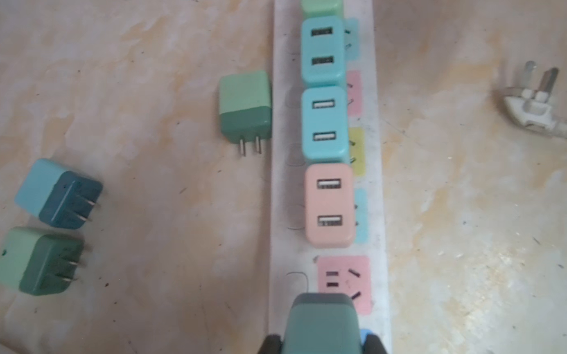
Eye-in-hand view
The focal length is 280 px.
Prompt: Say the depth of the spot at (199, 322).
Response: ~0.22 m

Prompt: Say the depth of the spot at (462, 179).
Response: ~0.20 m

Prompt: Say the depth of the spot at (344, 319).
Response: ~0.09 m

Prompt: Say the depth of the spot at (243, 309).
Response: ~0.21 m

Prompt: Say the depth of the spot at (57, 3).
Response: ~0.33 m

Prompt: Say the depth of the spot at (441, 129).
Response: ~0.21 m

